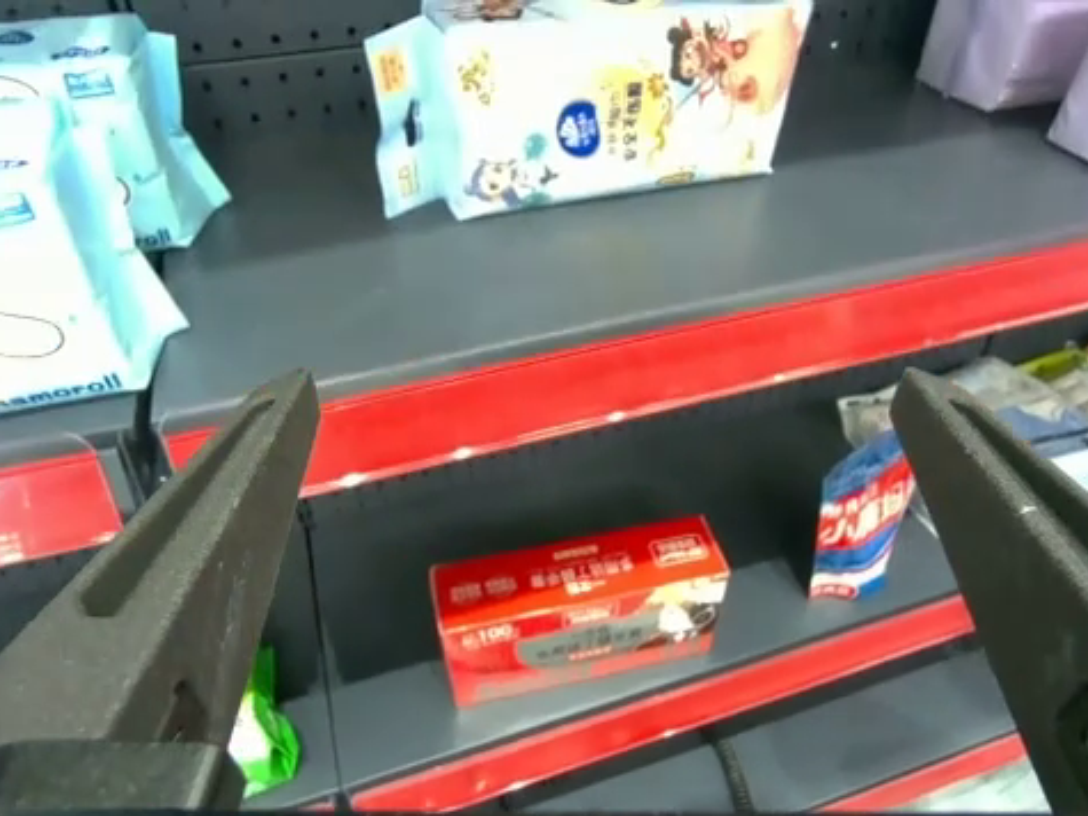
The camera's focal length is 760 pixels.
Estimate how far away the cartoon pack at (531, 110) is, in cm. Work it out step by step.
Actual size ≈ 23.6 cm
Endpoints: (379, 110), (782, 110)
Size in pixels = 782 - 379 = 403 px
Depth = focal length * actual size / size in pixels = 760 * 23.6 / 403 = 44.5 cm
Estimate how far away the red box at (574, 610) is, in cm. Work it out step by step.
Actual size ≈ 23.6 cm
Endpoints: (440, 637), (725, 582)
Size in pixels = sqrt((725 - 440)^2 + (637 - 582)^2) = 290 px
Depth = focal length * actual size / size in pixels = 760 * 23.6 / 290 = 61.8 cm
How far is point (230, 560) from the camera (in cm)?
9.2
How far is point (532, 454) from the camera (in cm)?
86.3
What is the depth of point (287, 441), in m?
0.115
